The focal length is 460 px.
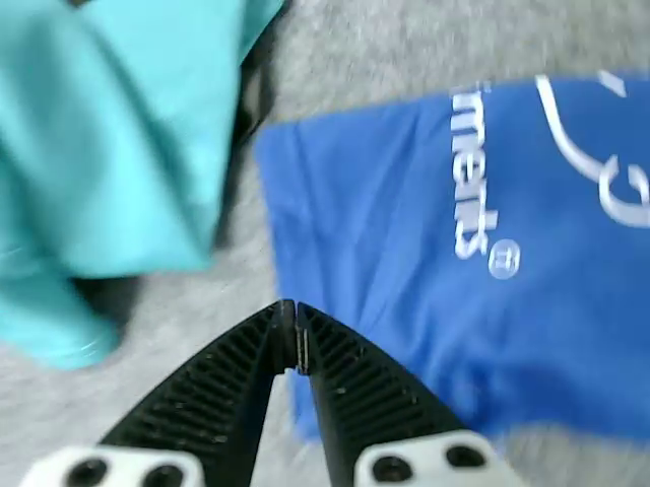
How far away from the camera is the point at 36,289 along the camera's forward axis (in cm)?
18.1

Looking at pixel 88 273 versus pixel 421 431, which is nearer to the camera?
pixel 421 431

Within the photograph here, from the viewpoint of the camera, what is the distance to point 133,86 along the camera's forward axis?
0.644ft

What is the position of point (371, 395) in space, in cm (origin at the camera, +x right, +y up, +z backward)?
(1.2, -3.1, -9.1)

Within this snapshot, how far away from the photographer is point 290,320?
0.404 ft

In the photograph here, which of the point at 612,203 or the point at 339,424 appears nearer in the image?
the point at 339,424

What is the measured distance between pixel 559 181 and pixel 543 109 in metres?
0.03

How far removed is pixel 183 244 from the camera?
19.0cm

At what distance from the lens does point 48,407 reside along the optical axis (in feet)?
0.76

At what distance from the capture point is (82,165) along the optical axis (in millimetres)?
184

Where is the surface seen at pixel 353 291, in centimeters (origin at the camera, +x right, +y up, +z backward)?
(1.9, -2.4, -20.5)

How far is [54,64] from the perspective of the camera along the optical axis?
178 millimetres

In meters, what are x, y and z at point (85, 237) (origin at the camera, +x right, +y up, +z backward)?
(-0.092, 0.000, -0.189)

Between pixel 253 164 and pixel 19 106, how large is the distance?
0.293 ft

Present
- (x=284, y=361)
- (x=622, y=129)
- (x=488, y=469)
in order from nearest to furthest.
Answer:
(x=488, y=469), (x=284, y=361), (x=622, y=129)

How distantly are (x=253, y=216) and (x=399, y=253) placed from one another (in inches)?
2.64

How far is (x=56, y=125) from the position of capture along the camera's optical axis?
0.18m

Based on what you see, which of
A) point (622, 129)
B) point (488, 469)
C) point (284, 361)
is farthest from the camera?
point (622, 129)

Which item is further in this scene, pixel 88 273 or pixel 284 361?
pixel 88 273

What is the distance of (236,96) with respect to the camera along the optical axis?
198 millimetres

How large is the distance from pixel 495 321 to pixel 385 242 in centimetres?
5.7

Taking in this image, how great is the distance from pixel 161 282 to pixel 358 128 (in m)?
0.11

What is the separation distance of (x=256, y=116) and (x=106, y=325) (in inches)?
4.58
